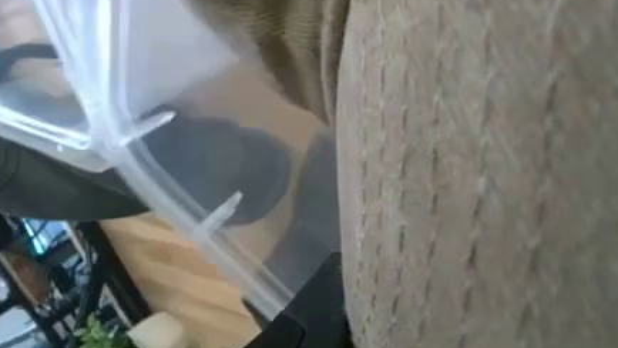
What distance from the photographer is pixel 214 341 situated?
58.3 centimetres

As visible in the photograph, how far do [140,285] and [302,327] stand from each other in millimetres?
637

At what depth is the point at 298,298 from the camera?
79mm

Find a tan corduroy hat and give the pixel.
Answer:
[558,201]

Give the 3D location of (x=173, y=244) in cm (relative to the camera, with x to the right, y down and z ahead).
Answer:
(-14.8, 7.8, 50.9)

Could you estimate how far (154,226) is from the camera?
512 millimetres

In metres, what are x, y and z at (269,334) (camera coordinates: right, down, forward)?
(-0.006, 0.023, 0.066)

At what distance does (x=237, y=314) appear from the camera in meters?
0.501

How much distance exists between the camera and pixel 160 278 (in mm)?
584

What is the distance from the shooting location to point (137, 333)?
0.692 meters

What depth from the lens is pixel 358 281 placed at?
6.7 cm

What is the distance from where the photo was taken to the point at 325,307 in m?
0.075

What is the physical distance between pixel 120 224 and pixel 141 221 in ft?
0.192
